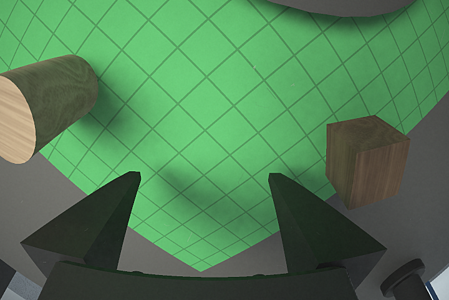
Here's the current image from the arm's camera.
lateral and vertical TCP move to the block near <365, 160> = 89 mm to the right and 23 mm up
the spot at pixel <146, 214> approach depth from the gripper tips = 23 mm
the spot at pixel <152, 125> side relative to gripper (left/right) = left
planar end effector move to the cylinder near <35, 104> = 71 mm to the left and 58 mm up
